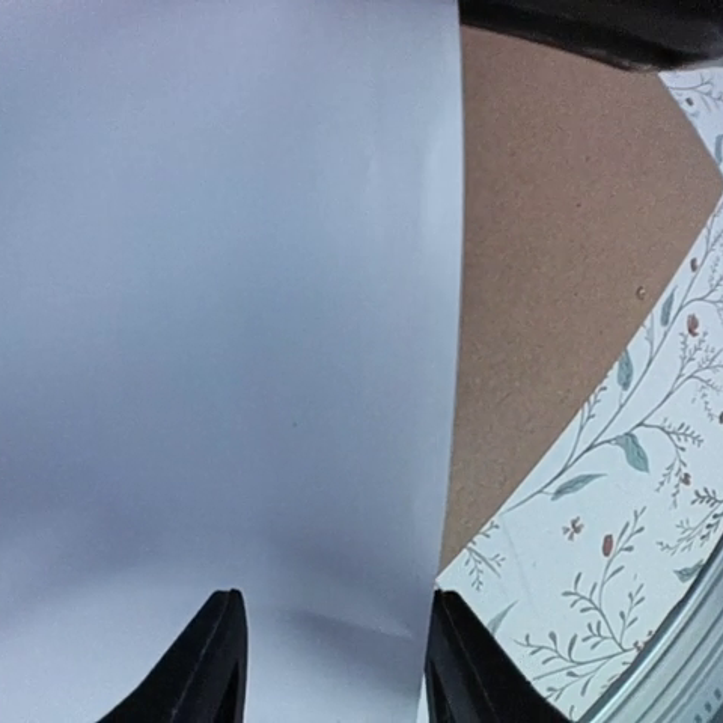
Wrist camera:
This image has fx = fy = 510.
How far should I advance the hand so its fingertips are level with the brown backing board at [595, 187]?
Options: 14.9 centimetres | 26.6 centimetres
14.9 centimetres
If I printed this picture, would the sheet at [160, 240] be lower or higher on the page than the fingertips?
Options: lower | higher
higher
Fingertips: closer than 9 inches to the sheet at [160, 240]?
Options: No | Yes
Yes
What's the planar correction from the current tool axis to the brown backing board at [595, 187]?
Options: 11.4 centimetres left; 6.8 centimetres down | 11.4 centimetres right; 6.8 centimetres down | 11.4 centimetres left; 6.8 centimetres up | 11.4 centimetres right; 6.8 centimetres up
11.4 centimetres right; 6.8 centimetres up
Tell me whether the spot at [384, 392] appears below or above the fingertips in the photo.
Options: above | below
above
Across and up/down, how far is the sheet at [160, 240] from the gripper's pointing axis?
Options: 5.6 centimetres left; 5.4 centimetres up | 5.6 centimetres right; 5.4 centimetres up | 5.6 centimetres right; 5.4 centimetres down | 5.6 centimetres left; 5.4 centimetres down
5.6 centimetres left; 5.4 centimetres up
